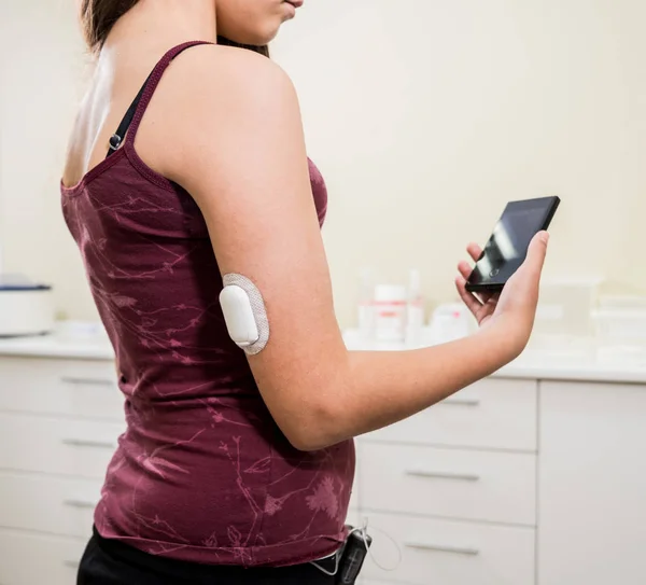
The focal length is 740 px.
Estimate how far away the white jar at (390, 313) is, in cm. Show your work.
Edges: (390, 284), (390, 343)
Physical size ≈ 14.9 cm
Size in pixels = 343 - 284 = 59 px
Depth = focal length * physical size / size in pixels = 740 * 14.9 / 59 = 186.9 cm
